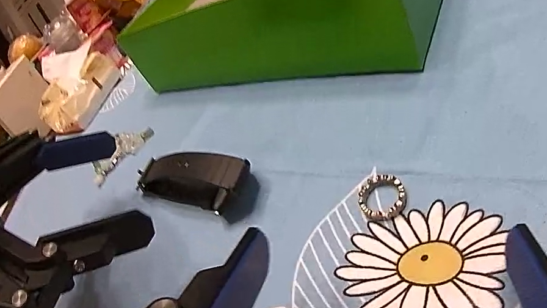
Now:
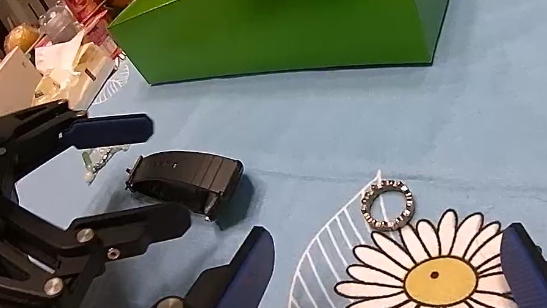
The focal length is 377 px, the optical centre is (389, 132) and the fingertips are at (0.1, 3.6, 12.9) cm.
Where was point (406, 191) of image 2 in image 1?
[399, 184]
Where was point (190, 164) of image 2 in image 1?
[201, 163]
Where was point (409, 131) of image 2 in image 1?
[402, 131]
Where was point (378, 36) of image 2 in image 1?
[373, 46]
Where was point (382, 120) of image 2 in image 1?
[377, 122]
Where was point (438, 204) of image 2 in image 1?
[427, 195]
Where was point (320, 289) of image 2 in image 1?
[322, 274]
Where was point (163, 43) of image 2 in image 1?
[168, 54]
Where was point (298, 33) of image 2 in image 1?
[298, 44]
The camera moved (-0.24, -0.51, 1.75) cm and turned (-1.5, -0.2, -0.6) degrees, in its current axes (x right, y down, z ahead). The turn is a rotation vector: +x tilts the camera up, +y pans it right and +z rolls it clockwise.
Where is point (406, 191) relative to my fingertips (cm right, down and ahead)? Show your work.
In image 1: (399, 184)
Lens distortion: small
Corrected for the turn = (399, 184) rotated by (1.5, 0.2, 0.6) degrees = (400, 174)
Parallax in y = 174 − 191 = -17 px
Pixels from centre = 174 − 132 = 42 px
Depth = (focal length × move down − pixels from centre × move ahead) ÷ parallax = (377 × (-0.51) − 42 × 1.75) ÷ (-17) = (-192.27 − 73.5) ÷ (-17) = -265.77 ÷ (-17) = 15.6 cm
Right of the camera = (x − centre x) × depth ÷ focal length = (406 − 389) × 15.6 ÷ 377 = 0.7 cm
Down from the camera = (y − centre y) × depth ÷ focal length = (191 − 132) × 15.6 ÷ 377 = 2.4 cm
Offset = (right, down, depth) − fingertips = (0.7, 2.4, 15.6) − (0.1, 3.6, 12.9) = (0.6, -1.2, 2.7) cm
Between the fingers? no
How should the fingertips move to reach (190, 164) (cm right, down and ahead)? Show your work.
In image 1: (201, 163)
Lens distortion: too large to triangulate
Depth by eye ≈ 16.7 cm
Right of the camera ≈ -9.8 cm
Down from the camera ≈ 1.6 cm
Offset = (right, down, depth) − fingertips = (-9.8, 1.6, 16.7) − (0.1, 3.6, 12.9) = (-9.9, -2.0, 3.8) cm
Between the fingers? no
